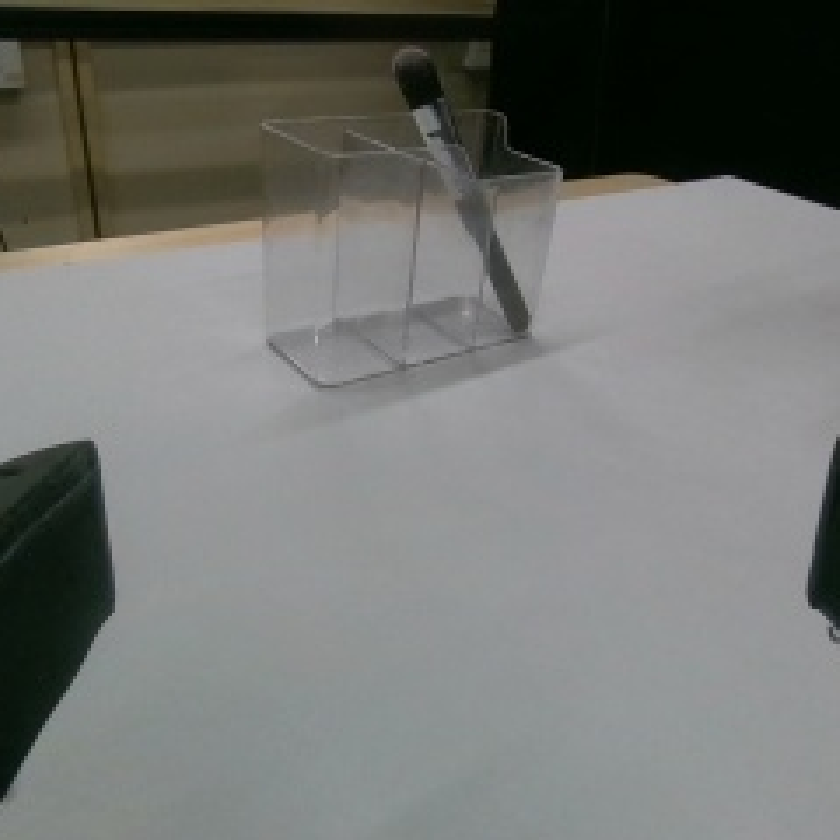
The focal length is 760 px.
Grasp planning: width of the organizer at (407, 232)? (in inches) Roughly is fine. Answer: Around 5 in across.
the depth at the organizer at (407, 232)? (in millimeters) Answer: I'd estimate 311 mm.
